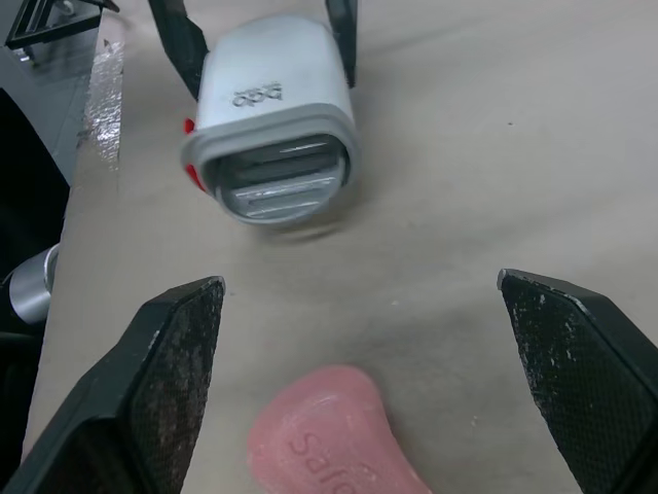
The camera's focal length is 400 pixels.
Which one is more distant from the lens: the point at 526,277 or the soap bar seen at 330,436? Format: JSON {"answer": "soap bar seen at 330,436"}
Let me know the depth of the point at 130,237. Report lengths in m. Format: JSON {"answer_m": 0.200}
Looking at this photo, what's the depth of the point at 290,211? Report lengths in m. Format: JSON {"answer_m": 0.160}
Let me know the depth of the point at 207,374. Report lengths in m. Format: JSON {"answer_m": 0.085}
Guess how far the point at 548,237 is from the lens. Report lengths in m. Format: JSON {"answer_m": 0.164}
